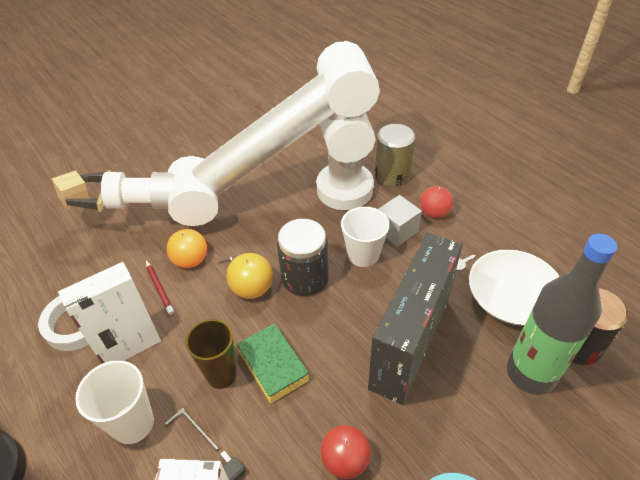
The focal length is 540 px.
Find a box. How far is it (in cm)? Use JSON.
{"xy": [412, 318], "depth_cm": 72.8}
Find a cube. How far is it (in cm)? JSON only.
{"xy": [70, 187], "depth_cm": 94.9}
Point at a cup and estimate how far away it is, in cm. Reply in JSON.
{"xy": [211, 345], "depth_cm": 82.4}
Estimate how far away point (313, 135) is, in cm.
124.4
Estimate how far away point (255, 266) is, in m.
0.899
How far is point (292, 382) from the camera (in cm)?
80.6
